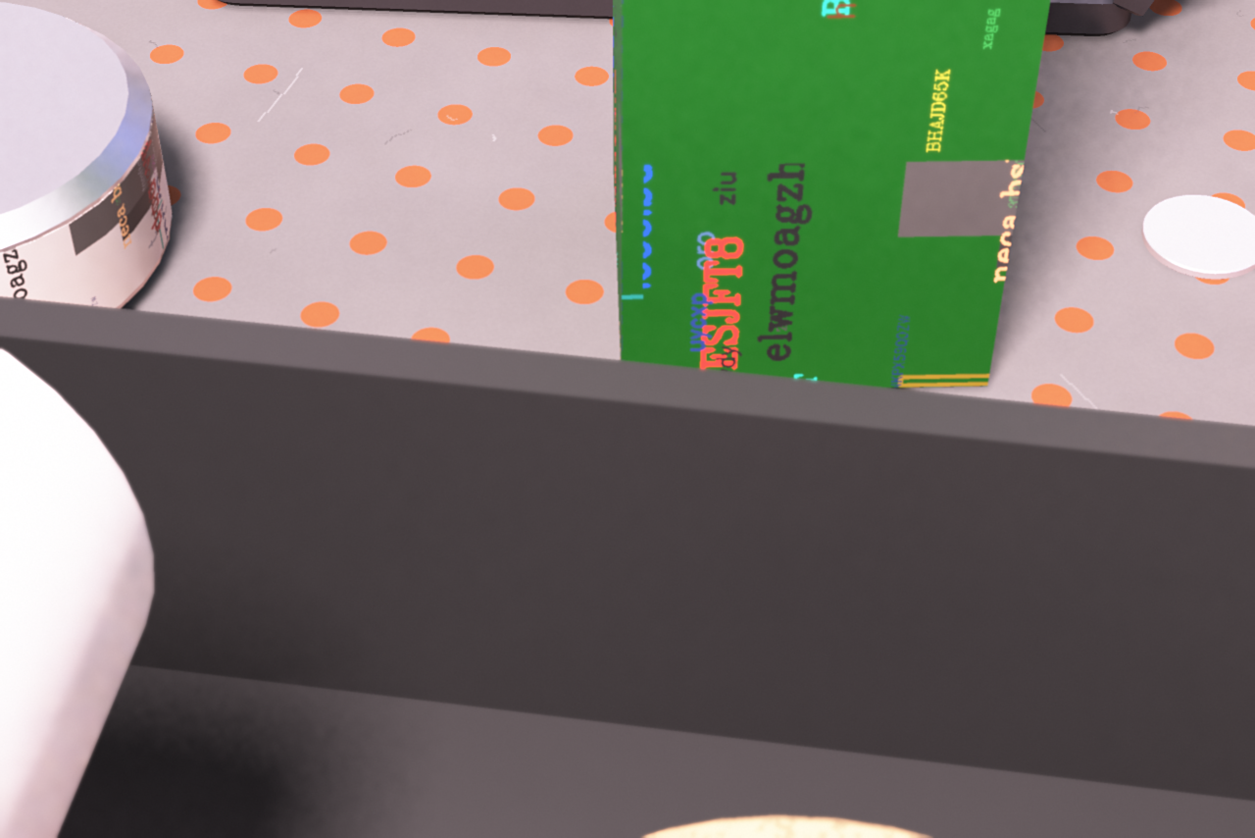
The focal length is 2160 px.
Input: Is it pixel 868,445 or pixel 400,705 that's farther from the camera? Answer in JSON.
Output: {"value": "pixel 400,705"}
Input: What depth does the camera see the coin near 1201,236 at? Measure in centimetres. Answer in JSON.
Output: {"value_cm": 44.2}
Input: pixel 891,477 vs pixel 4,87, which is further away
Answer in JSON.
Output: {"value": "pixel 4,87"}
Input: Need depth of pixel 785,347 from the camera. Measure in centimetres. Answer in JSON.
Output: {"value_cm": 40.3}
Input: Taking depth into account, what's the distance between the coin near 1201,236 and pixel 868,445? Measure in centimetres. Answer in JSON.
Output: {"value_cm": 17.1}
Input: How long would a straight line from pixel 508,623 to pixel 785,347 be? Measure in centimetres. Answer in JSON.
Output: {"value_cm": 9.4}
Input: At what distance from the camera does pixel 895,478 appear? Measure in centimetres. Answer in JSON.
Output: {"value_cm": 30.3}
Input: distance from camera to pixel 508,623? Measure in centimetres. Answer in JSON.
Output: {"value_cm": 33.7}
